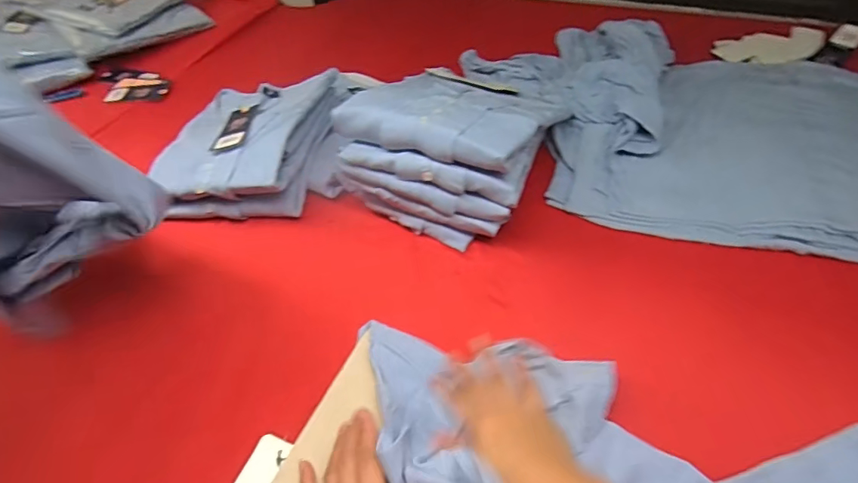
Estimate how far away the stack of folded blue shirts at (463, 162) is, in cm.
61.7
